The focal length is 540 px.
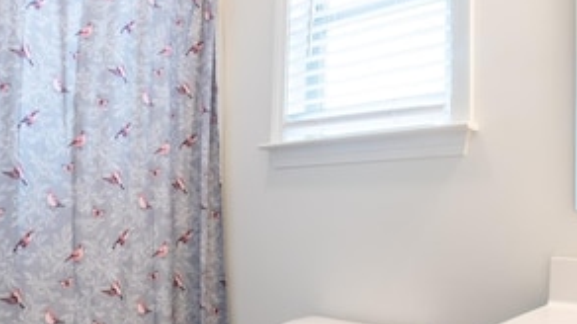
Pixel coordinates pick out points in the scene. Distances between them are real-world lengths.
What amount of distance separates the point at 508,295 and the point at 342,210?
21.4 inches

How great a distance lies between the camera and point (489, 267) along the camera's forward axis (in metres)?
1.26

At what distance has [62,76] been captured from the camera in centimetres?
165

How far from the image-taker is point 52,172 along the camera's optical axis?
1.60 meters

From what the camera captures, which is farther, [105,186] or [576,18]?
[105,186]

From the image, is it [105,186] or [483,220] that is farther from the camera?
[105,186]

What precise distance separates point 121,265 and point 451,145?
1.04 meters

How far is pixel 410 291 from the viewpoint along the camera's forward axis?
1.41 metres

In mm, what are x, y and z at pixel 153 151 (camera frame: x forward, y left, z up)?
(1800, 419, 23)

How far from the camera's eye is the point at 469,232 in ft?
4.29

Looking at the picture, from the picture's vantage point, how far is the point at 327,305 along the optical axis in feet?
5.24

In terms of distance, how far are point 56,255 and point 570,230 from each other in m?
1.35

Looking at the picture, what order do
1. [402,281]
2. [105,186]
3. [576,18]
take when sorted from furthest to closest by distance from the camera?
1. [105,186]
2. [402,281]
3. [576,18]

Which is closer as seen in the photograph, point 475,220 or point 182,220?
point 475,220

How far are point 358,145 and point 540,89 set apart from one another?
511 millimetres

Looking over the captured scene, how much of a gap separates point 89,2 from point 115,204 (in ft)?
1.93

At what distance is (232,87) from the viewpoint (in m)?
1.98

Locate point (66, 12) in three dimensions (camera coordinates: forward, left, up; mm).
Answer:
(1680, 614, 406)

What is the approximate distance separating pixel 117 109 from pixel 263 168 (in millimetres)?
476

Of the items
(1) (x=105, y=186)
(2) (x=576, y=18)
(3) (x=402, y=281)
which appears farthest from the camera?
(1) (x=105, y=186)

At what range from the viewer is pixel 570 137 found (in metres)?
1.18

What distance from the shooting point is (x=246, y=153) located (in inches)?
75.0

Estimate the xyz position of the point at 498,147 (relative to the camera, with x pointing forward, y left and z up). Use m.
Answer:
(1.29, -0.51, 0.03)
